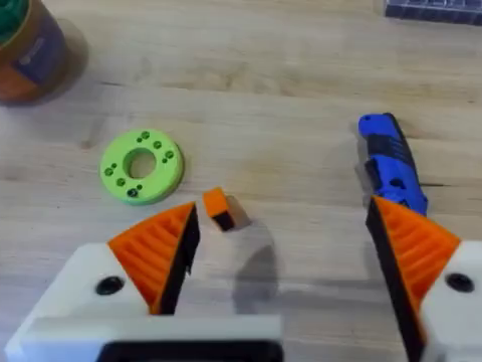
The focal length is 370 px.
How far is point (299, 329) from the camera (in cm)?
38.7
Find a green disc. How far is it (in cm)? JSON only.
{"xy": [142, 165], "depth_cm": 43.2}
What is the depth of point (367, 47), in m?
0.491
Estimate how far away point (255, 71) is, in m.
0.477
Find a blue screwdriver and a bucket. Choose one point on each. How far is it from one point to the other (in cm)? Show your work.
Blue screwdriver: pixel (389, 172), depth ~ 40.1 cm
Bucket: pixel (13, 60), depth ~ 38.7 cm
Offset across the image ~ 41.8 cm
Depth offset = 40.1 - 38.7 = 1.4 cm
Total distance = sqrt(offset across the image**2 + depth offset**2) = sqrt(41.8**2 + 1.4**2) = 41.8 cm
